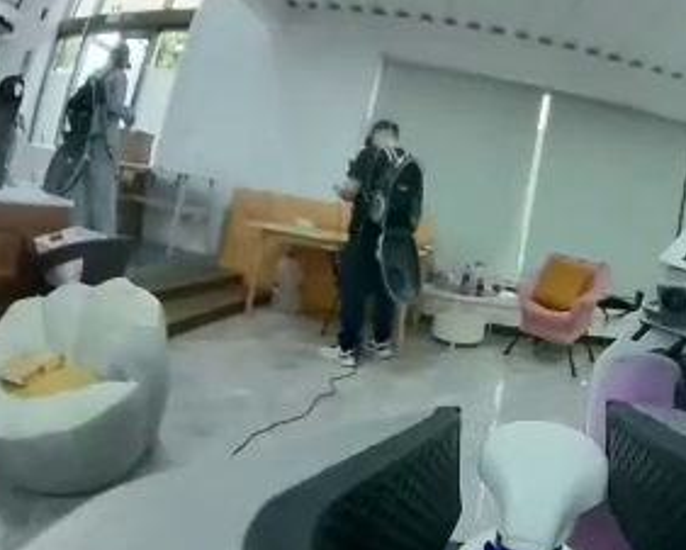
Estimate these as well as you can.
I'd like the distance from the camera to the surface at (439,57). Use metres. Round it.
3.24 m
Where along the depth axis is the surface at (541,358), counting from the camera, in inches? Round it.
112 in
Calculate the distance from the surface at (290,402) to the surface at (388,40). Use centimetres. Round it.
333 cm
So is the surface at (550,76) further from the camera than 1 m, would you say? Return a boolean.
True
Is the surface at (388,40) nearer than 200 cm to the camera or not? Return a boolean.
False
